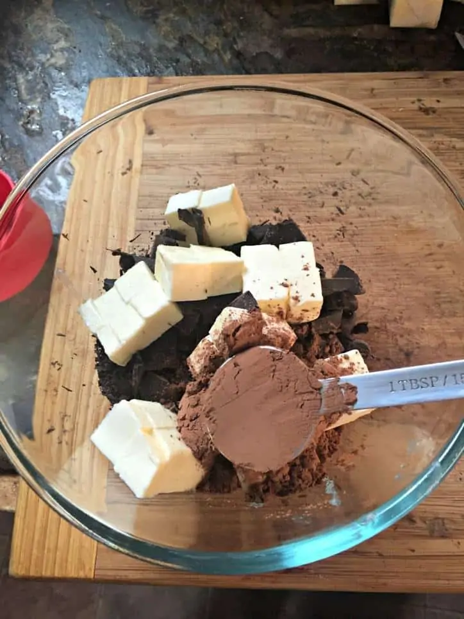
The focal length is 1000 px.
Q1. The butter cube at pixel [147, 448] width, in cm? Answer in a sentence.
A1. A grasp on the butter cube at pixel [147, 448] requires a jaw opening of about 3.3 centimeters.

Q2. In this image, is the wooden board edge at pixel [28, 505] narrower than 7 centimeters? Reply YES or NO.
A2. YES

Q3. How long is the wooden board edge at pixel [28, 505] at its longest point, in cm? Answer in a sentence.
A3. Judging from the image, the wooden board edge at pixel [28, 505] is about 22.2 centimeters long.

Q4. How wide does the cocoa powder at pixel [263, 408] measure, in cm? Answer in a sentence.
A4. The cocoa powder at pixel [263, 408] is roughly 4.5 centimeters across.

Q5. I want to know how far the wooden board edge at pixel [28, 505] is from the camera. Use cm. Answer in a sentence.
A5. From the look of it, the wooden board edge at pixel [28, 505] is 44.8 centimeters from the camera.

